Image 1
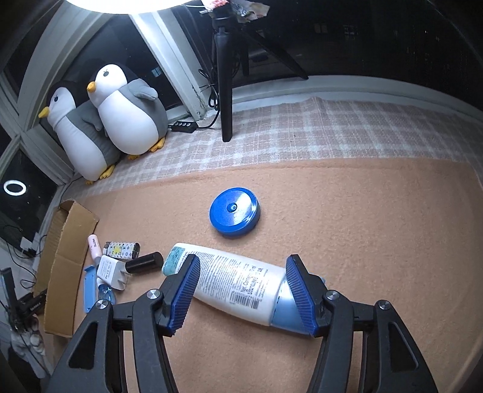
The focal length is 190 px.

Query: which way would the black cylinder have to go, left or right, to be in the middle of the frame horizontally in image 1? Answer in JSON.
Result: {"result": "right"}
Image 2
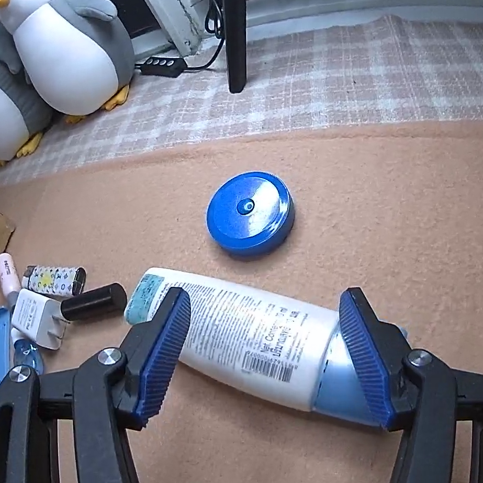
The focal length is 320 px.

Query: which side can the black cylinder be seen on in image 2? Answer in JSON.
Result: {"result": "left"}
